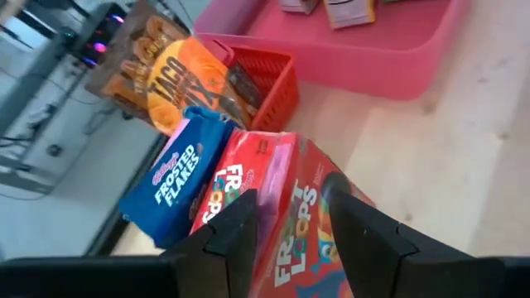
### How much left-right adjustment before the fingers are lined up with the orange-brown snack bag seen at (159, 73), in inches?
3.7 in left

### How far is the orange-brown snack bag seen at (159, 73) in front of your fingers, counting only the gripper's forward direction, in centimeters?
roughly 11.8 cm

